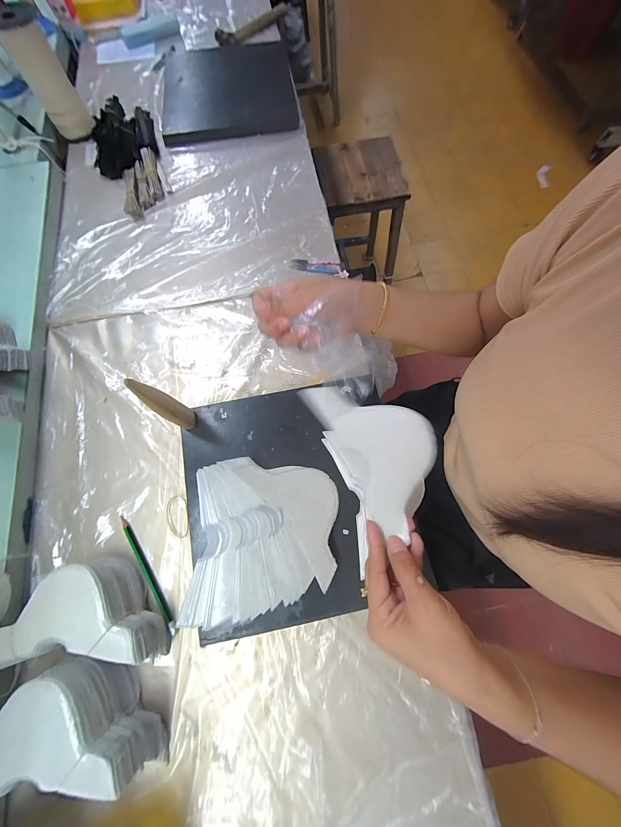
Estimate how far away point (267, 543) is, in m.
0.338
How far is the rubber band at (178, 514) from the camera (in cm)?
40.1
